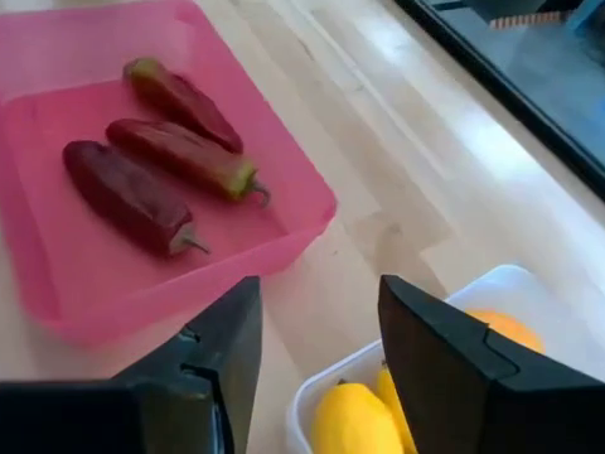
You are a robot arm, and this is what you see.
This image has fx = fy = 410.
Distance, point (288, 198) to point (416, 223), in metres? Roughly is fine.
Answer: 0.12 metres
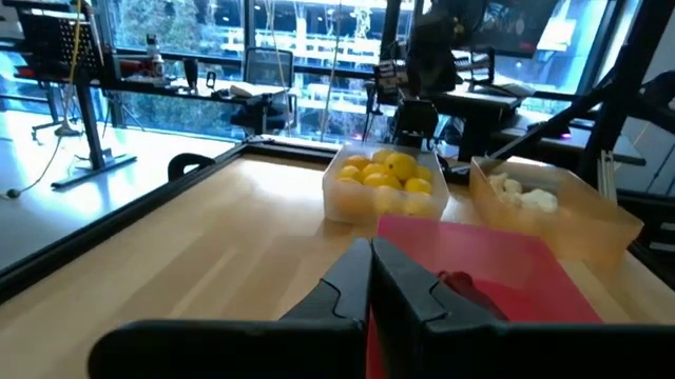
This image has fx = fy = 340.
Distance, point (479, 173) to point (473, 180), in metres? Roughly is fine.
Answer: 0.04 metres
